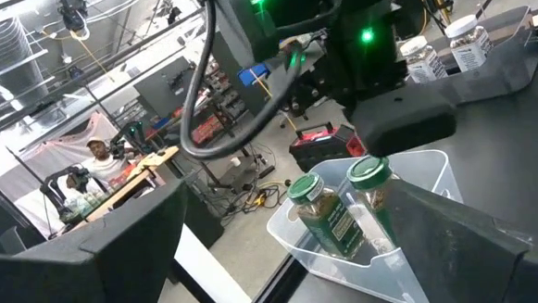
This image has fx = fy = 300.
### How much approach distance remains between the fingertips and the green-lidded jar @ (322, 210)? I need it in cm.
19.7

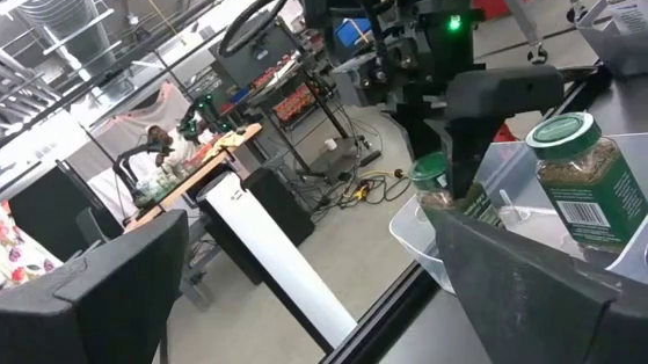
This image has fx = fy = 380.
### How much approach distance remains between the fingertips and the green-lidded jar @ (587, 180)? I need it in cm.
15.0

